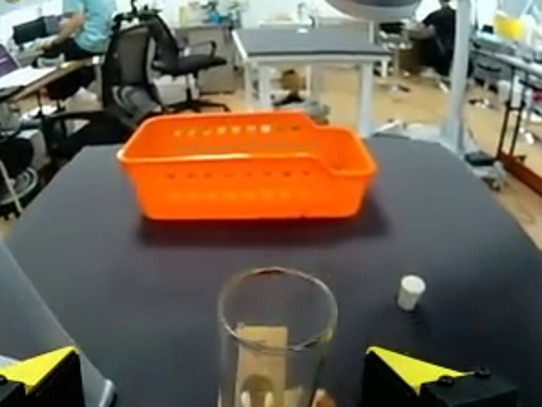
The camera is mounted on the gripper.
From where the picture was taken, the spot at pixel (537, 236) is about 170.5 centimetres away.
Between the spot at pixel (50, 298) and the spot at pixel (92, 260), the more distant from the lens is the spot at pixel (92, 260).
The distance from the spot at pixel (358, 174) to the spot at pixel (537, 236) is 185.8 centimetres.
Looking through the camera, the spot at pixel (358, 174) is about 42.4 centimetres away.
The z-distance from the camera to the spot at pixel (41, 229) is 43.9 centimetres.
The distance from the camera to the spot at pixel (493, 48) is 398.0 centimetres.
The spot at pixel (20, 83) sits 152.9 centimetres from the camera.
